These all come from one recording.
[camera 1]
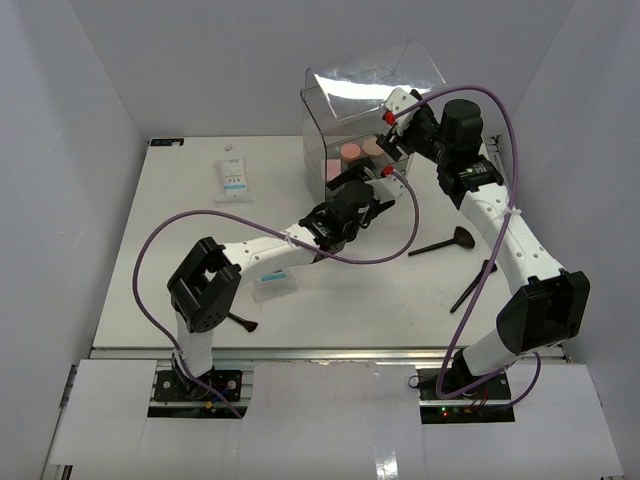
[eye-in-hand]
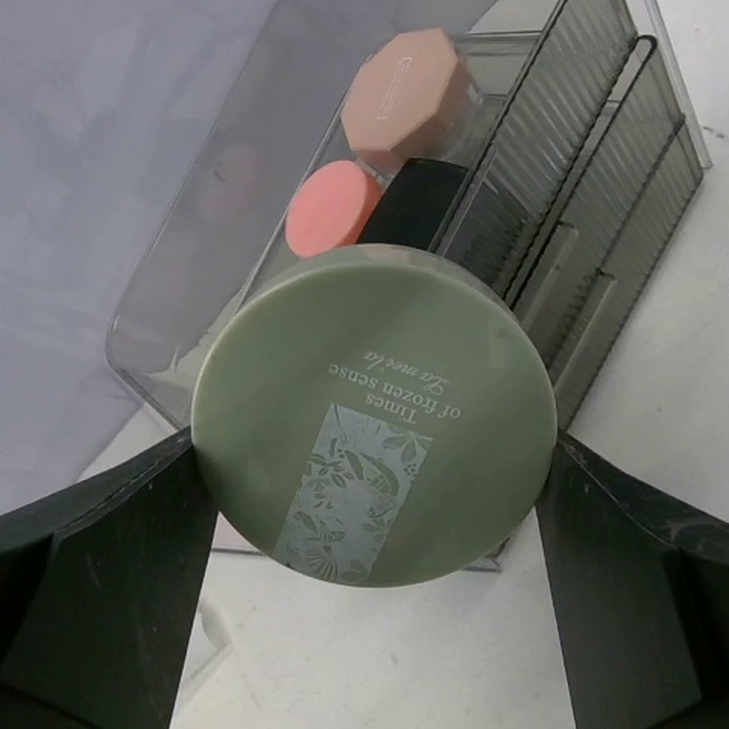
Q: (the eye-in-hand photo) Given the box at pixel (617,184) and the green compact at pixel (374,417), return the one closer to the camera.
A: green compact
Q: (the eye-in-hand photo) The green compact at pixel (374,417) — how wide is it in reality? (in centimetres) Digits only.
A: 7.5
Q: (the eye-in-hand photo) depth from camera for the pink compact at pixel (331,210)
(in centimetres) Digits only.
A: 29.7
